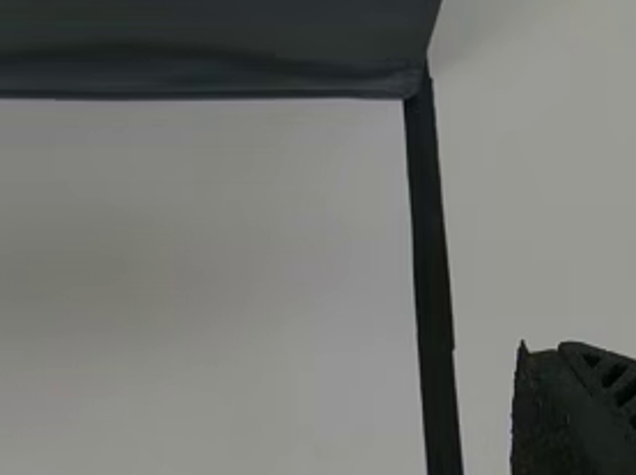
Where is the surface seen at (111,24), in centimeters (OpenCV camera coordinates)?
(-11.0, -11.2, 48.3)

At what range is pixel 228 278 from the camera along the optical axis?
18.94 inches

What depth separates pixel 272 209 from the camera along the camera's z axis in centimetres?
50.4

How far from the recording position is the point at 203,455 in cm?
43.2

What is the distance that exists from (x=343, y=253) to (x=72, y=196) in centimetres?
15.3

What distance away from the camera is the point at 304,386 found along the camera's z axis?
454 mm

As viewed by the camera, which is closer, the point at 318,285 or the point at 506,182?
the point at 318,285

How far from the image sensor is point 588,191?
1.736ft

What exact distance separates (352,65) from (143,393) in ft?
0.732

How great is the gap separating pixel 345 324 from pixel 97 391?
0.132 meters

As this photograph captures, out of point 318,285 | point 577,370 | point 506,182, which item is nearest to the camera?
point 577,370

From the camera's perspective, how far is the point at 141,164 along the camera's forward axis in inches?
20.17

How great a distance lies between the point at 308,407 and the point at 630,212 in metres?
0.221

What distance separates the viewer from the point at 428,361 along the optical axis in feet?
1.535

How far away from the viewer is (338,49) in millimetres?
516

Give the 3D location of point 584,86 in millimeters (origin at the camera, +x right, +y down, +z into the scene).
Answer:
(162, -92, 568)

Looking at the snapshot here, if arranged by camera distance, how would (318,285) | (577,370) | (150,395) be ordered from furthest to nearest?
(318,285), (150,395), (577,370)

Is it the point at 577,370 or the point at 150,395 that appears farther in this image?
the point at 150,395

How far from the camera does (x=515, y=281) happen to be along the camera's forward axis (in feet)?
1.627

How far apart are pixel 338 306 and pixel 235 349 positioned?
60 millimetres

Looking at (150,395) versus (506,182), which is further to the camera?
(506,182)

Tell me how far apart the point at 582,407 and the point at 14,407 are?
0.387 meters

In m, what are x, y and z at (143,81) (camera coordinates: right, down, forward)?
(-0.101, -0.089, 0.522)
